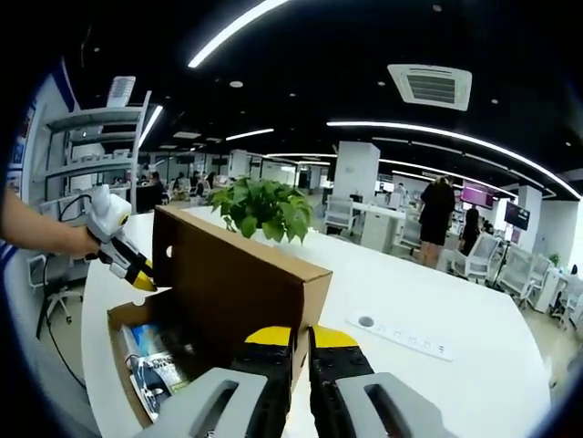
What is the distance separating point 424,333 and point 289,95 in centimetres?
369.3

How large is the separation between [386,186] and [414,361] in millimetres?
6015

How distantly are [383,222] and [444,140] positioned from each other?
306.0 cm

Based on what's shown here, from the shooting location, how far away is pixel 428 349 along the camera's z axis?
12.13 inches

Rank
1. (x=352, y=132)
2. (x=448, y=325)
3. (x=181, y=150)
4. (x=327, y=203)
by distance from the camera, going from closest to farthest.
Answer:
(x=448, y=325)
(x=327, y=203)
(x=352, y=132)
(x=181, y=150)

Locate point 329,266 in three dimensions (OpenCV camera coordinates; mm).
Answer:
(112, 122, 723)

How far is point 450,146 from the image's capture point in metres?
3.404

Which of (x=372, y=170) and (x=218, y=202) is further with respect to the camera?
(x=372, y=170)

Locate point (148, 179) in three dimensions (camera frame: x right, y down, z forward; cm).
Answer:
(-450.8, -165.4, 423.2)

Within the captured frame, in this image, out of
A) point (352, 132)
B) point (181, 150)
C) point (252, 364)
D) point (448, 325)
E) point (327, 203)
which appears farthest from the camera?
point (181, 150)

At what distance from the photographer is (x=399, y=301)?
51.4 cm

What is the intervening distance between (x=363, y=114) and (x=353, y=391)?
407.4cm

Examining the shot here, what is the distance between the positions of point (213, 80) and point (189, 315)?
345.1 centimetres

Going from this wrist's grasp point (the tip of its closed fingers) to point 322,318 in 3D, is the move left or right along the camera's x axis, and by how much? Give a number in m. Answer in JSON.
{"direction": "right", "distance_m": 0.041}

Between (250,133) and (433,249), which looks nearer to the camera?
(433,249)

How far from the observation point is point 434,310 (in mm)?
457

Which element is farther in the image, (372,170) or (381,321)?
(372,170)

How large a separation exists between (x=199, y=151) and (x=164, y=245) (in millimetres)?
6422

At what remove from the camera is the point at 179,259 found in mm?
275

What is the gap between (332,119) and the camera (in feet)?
12.093

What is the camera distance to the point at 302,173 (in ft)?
17.944

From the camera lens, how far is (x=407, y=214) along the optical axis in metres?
2.654

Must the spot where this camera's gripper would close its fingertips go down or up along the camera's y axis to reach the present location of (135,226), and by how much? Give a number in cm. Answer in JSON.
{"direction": "up", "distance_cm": 10.6}

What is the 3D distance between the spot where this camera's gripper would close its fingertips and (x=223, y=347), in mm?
182

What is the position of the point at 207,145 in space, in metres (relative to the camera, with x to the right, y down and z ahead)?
(-3.023, -2.918, 5.280)

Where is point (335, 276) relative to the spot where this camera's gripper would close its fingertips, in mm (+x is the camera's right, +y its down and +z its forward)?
(112, 89, 519)

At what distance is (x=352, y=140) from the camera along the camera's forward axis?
5047 mm
